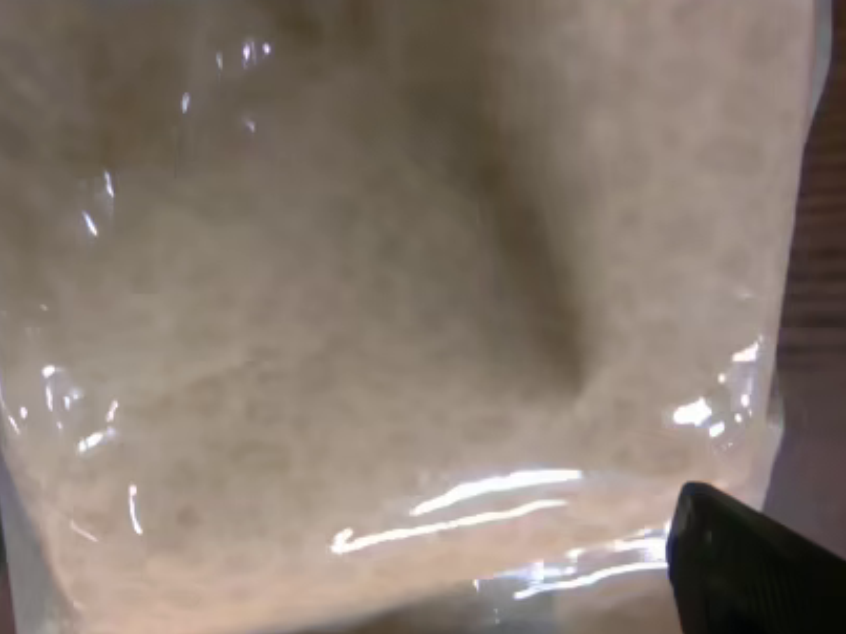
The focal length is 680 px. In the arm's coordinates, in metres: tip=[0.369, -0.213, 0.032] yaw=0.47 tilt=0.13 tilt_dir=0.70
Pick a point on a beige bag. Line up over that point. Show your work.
Beige bag: pixel (357, 198)
Going straight down, the gripper lands at: (323, 443)
Offset right in the picture ≈ 0.006 m
Offset up in the picture ≈ 0.040 m
Picture right, in the arm's axes = (cos(yaw), sin(yaw)) = (cos(0.47), sin(0.47)) = (0.892, 0.453)
Picture up, in the arm's axes = (-sin(yaw), cos(yaw)) = (-0.453, 0.892)
Move = offset right × picture right + offset up × picture up = 0.006 × (0.892, 0.453) + 0.040 × (-0.453, 0.892) = (-0.013, 0.038) m
New position = tip + move = (0.369, -0.213) + (-0.013, 0.038) = (0.356, -0.175) m
Distance to move = √((-0.013)² + 0.038²) = 0.040 m
Lined up before moving (within 0.02 m)? 0.040 ≥ 0.02, so no
